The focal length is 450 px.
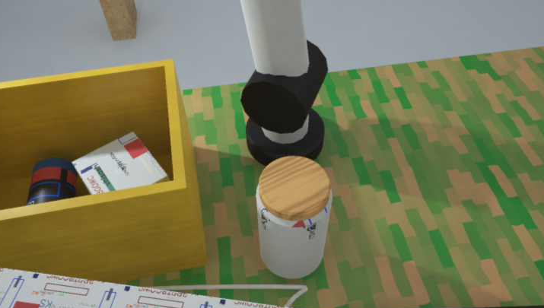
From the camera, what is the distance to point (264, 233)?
1.621 feet

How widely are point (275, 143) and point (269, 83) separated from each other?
0.414ft

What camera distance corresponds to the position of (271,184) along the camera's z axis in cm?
46.0

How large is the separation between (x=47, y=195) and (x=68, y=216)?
161 mm

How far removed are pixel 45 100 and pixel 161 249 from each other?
23.7cm

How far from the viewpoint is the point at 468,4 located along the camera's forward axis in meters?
2.296

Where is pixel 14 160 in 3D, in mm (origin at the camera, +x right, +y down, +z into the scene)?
(-356, 9, 621)

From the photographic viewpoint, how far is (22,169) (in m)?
0.637

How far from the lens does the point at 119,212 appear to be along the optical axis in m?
0.443

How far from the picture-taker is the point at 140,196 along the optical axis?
43.0 cm

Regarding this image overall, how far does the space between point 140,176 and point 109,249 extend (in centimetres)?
9.6

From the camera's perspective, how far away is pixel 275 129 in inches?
23.75

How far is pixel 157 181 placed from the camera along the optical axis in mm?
542

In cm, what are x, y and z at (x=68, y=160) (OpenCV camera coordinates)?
(-29.2, 1.0, 64.2)

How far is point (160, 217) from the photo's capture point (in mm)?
464

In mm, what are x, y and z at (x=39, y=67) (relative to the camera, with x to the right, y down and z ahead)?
(-1050, -391, 2017)

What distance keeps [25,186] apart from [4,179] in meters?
0.033
